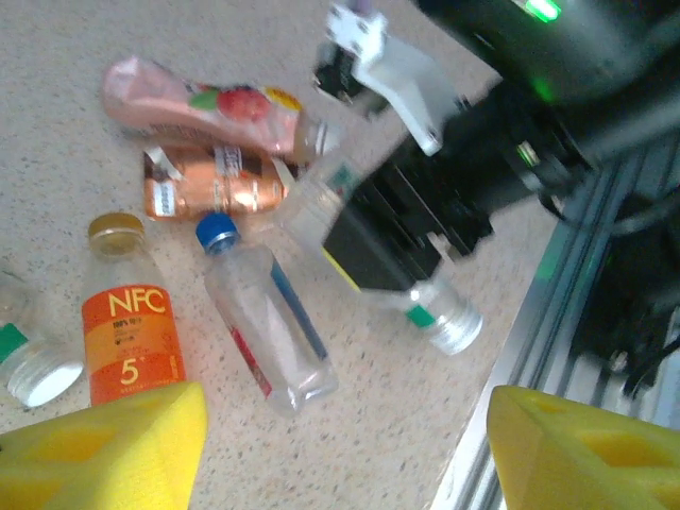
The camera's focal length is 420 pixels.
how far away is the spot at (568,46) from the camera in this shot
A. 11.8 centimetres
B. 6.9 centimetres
A.
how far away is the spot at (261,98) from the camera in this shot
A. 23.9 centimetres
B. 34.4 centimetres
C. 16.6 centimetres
B.
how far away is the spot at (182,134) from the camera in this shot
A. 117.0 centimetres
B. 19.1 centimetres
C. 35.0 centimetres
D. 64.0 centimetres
C.
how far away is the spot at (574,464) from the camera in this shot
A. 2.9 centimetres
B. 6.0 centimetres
B.
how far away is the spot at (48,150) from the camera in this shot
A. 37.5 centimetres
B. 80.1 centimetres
A.
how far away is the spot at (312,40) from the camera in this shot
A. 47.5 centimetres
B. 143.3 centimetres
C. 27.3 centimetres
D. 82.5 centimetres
A.
